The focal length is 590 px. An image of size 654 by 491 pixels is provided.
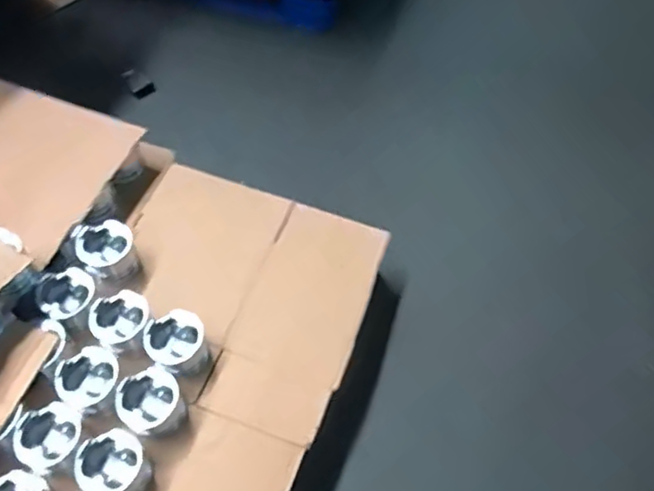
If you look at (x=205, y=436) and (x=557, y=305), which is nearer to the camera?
(x=205, y=436)

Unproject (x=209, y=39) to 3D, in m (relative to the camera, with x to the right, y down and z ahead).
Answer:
(-0.382, -0.670, 1.927)

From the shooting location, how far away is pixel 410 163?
225.2 centimetres

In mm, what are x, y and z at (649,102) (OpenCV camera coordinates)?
(1147, -507, 2109)

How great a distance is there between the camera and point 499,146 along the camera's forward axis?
228.0cm

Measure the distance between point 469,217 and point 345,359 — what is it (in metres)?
1.215

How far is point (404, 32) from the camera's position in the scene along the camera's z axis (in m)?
2.263

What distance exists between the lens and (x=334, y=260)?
1.352 metres

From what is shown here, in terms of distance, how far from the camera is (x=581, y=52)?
7.186ft

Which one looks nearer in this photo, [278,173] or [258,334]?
[258,334]

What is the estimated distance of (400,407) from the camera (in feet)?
7.197

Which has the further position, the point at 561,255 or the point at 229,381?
the point at 561,255

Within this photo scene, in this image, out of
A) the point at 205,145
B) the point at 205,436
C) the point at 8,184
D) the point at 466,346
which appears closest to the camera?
the point at 205,436

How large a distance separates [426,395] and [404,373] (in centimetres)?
11.7

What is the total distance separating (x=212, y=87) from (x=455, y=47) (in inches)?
37.55

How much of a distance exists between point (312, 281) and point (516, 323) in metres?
1.169

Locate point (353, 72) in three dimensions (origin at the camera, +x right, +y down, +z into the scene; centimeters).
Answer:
(9.4, -62.8, 215.3)

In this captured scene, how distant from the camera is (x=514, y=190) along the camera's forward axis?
2270 mm

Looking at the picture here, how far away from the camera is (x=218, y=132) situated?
6.637 feet

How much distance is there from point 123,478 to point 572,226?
5.810ft

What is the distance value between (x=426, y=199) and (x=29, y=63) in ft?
4.715

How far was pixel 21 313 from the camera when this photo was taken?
1.205m

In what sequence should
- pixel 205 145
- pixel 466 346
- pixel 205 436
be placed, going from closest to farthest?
pixel 205 436 → pixel 205 145 → pixel 466 346
